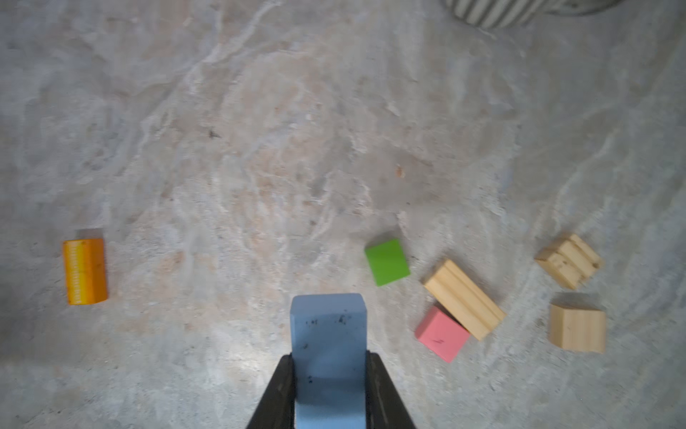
Camera-frame coordinates of the striped mug (x right, y forward, z up), in meters?
Answer:
0.115, 0.170, 0.144
